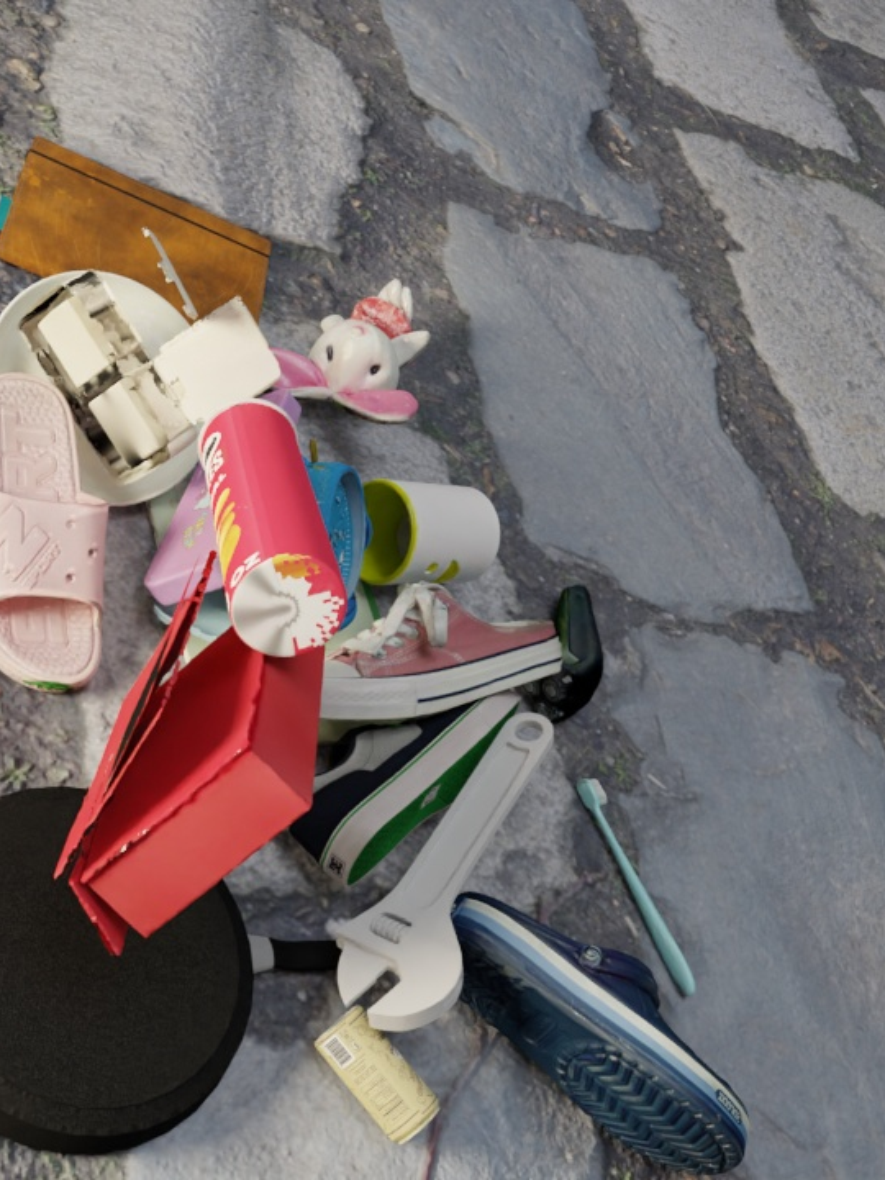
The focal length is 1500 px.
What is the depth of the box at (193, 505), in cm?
113.0
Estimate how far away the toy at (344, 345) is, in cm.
131.4
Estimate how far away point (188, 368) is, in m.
1.01
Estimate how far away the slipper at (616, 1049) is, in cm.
100.0
